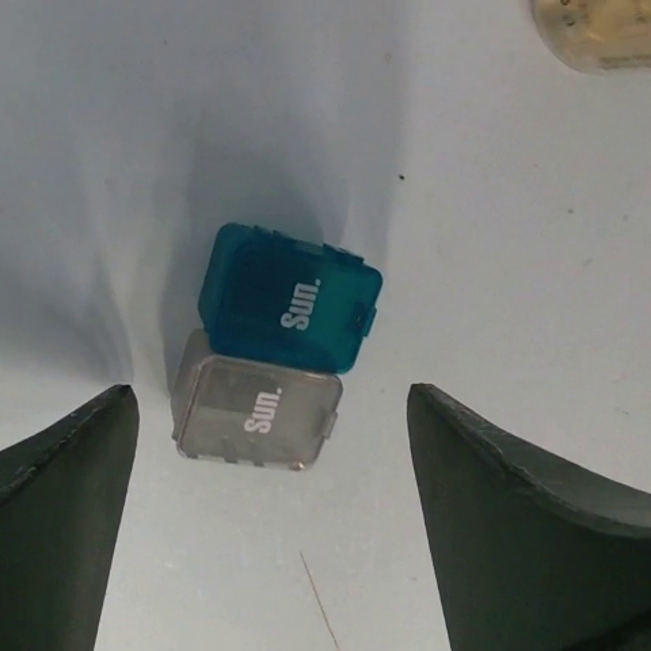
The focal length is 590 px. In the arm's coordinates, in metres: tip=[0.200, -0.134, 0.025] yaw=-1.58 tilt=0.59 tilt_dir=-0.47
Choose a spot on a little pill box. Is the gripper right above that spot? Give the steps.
Little pill box: at (254, 407)
Going straight down, the gripper lands at: (270, 400)
Error right in the picture ≈ -0.006 m
Error up in the picture ≈ 0.002 m
Picture right, in the arm's axes = (cos(yaw), sin(yaw)) = (cos(-1.58), sin(-1.58)) = (-0.009, -1.000)
Picture up, in the arm's axes = (-sin(yaw), cos(yaw)) = (1.000, -0.009)
Move = error right * picture right + error up * picture up = -0.006 * (-0.009, -1.000) + 0.002 * (1.000, -0.009) = (0.002, 0.006) m
New position = tip + move = (0.200, -0.134) + (0.002, 0.006) = (0.202, -0.128) m
Length of the move = sqrt(0.002^2 + 0.006^2) = 0.006 m
Lined up (within 0.02 m)? 0.006 < 0.02, so yes
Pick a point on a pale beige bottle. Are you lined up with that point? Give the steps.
Pale beige bottle: at (605, 34)
Going straight down, the gripper lands at: (270, 400)
Error right in the picture ≈ 0.081 m
Error up in the picture ≈ 0.087 m
Picture right, in the arm's axes = (cos(yaw), sin(yaw)) = (cos(-1.58), sin(-1.58)) = (-0.009, -1.000)
Picture up, in the arm's axes = (-sin(yaw), cos(yaw)) = (1.000, -0.009)
Move = error right * picture right + error up * picture up = 0.081 * (-0.009, -1.000) + 0.087 * (1.000, -0.009) = (0.086, -0.082) m
New position = tip + move = (0.200, -0.134) + (0.086, -0.082) = (0.286, -0.216) m
Length of the move = sqrt(0.086^2 + (-0.082)^2) = 0.119 m
Lined up (within 0.02 m)? 0.119 >= 0.02, so no
